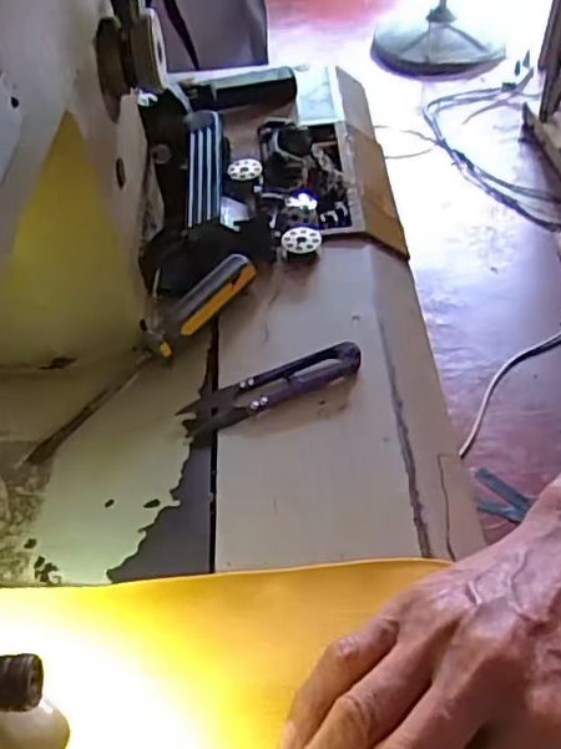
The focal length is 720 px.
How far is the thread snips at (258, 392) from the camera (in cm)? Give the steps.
Edges: (183, 427), (360, 349)
Real size ≈ 10.3 cm
Size in pixels = sqrt((360 - 183)^2 + (427 - 349)^2) = 193 px
Distance = focal length * real size / size in pixels = 720 * 10.3 / 193 = 38.4 cm
